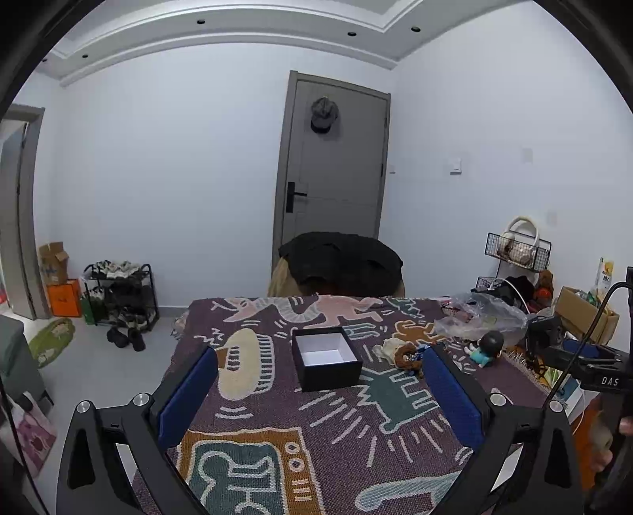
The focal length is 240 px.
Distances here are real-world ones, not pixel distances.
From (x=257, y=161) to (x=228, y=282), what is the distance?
98.0cm

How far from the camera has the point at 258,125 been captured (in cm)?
153.5

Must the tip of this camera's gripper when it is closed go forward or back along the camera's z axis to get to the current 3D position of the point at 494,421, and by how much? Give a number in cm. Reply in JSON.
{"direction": "back", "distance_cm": 7.7}

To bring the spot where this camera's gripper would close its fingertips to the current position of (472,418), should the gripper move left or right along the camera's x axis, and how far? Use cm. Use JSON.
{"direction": "right", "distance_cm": 5.5}

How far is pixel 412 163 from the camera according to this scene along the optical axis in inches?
59.94

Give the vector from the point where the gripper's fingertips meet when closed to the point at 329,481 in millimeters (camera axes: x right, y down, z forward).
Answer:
(14, 225, 96)

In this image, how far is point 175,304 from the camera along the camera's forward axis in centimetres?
181.4

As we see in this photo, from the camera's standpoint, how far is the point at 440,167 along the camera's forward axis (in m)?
1.25

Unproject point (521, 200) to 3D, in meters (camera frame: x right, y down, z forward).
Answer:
(0.884, -0.327, 0.751)

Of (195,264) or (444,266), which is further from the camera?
(195,264)

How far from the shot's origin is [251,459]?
24.4 centimetres

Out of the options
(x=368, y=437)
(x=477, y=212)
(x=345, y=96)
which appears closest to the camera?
(x=368, y=437)

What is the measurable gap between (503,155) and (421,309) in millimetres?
868

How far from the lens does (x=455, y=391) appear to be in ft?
0.26

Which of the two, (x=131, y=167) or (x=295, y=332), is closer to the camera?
(x=295, y=332)

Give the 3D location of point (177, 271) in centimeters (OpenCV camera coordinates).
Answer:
(-114.0, -2.9, 173.5)

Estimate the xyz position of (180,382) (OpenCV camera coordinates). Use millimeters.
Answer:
(-55, 42, 79)

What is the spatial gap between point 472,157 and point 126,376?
7.954ft

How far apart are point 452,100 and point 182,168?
1904 millimetres

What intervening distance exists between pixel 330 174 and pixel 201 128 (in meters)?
1.08

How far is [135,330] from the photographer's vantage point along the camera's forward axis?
1.40 metres

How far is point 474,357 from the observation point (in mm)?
476

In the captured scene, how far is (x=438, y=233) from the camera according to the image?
4.380ft

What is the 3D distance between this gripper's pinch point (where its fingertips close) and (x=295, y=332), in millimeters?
357

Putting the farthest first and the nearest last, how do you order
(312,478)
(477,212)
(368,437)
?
(477,212)
(368,437)
(312,478)

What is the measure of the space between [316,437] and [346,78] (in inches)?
88.93

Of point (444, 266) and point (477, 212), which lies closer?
point (477, 212)
